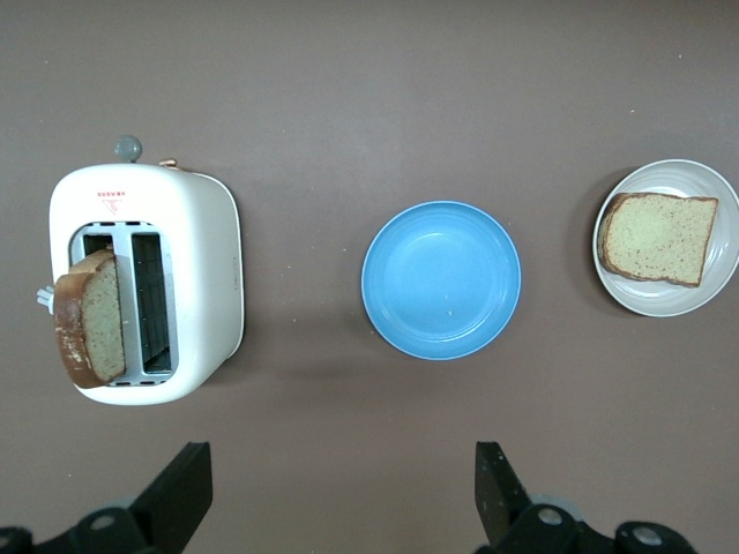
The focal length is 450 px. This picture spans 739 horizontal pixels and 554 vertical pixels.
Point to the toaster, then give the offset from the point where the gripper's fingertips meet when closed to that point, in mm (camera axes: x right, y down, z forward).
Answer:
[150, 289], offset (-201, -55, 259)

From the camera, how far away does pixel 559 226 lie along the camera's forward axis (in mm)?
574

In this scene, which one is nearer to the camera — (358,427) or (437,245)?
(437,245)

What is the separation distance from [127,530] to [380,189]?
49.1cm

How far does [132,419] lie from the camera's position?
58.1 centimetres

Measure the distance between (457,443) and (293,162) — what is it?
1.407ft

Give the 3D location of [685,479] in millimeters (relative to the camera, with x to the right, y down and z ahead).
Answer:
(446, 283, 633)

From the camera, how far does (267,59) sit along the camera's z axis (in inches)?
20.78

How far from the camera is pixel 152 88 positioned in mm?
526

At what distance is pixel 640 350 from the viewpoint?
1.978 feet

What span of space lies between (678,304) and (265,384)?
21.61 inches

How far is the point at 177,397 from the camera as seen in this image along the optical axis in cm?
41.8

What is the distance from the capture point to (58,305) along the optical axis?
0.34m

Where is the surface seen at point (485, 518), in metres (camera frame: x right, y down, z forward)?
(0.034, 0.072, 0.135)

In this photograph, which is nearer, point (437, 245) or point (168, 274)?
point (168, 274)

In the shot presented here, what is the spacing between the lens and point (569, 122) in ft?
1.83

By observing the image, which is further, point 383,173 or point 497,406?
point 497,406

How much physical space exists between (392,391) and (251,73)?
1.424 feet
